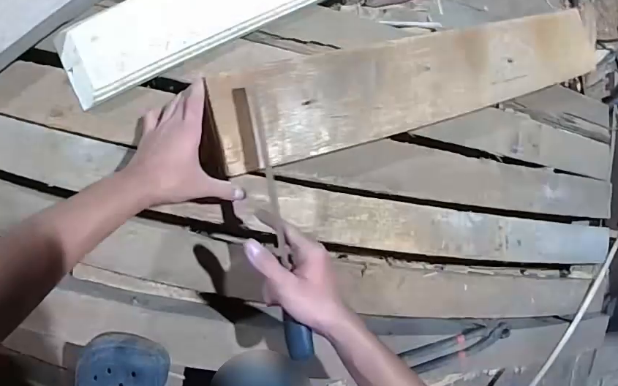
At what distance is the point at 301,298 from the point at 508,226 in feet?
1.39

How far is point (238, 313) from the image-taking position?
0.62m

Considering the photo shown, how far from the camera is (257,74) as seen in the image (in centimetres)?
48.6

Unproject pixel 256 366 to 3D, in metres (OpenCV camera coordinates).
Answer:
(-0.058, 0.222, 0.539)

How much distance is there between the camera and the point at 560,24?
2.056 feet

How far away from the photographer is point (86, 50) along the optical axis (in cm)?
46.2

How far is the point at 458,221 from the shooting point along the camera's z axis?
2.147ft

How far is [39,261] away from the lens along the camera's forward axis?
0.957 ft

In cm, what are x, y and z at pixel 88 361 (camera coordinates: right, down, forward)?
(-25.3, 21.9, 47.6)

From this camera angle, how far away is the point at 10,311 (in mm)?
267

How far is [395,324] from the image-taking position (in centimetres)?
62.3

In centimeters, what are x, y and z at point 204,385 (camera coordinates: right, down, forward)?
(-14.1, 29.2, 61.1)

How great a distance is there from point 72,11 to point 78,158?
7.19 inches

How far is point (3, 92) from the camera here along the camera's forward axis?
0.45m

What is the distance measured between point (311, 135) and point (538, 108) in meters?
0.46

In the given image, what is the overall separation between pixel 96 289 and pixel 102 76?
27.1 centimetres
